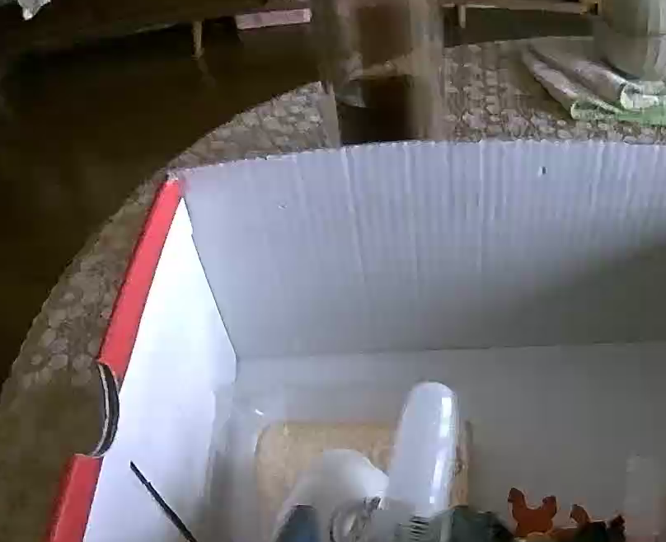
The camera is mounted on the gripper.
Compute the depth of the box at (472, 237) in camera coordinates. 231 mm
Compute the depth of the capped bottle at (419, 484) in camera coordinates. 145 mm
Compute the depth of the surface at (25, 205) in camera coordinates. 1447 mm
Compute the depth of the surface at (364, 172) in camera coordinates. 217 mm
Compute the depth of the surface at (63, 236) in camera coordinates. 1321 mm
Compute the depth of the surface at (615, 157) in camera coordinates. 202 mm
